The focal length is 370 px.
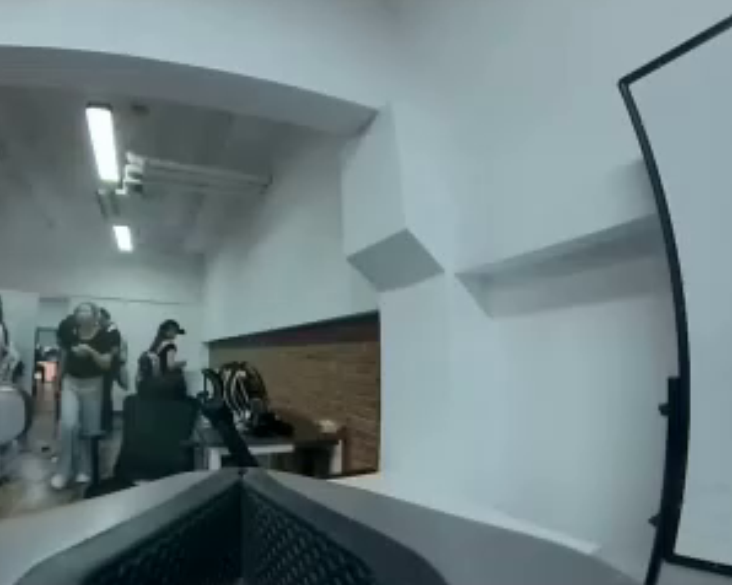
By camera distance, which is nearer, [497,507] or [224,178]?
[497,507]

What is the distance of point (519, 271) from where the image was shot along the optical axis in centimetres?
126.4

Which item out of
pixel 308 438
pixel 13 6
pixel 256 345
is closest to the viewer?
pixel 13 6

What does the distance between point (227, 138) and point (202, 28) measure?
2.09 meters

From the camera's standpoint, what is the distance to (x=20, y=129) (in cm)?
234.1

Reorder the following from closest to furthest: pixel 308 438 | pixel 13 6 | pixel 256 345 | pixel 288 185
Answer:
1. pixel 13 6
2. pixel 308 438
3. pixel 288 185
4. pixel 256 345

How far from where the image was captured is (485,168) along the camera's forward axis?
1186mm

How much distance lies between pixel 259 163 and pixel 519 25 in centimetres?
283.3

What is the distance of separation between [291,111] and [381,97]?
0.37 m

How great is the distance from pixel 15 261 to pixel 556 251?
18.615ft

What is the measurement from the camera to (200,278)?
16.223ft

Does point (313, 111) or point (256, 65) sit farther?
point (313, 111)

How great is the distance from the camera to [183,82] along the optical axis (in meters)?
1.09

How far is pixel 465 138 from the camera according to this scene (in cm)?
125.1

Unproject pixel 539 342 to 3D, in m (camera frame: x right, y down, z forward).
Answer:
(0.550, 0.156, 1.186)

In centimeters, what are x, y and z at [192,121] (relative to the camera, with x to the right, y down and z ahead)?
(-139.2, -146.9, 270.8)

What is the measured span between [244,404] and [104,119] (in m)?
2.30

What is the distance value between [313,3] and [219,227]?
3869mm

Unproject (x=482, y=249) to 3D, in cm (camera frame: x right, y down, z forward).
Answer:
(36.9, -13.2, 119.8)

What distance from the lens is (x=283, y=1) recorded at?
1.27 metres

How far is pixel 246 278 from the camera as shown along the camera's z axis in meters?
3.60

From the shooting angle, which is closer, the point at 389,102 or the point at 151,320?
the point at 389,102

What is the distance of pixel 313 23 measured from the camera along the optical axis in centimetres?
131.8
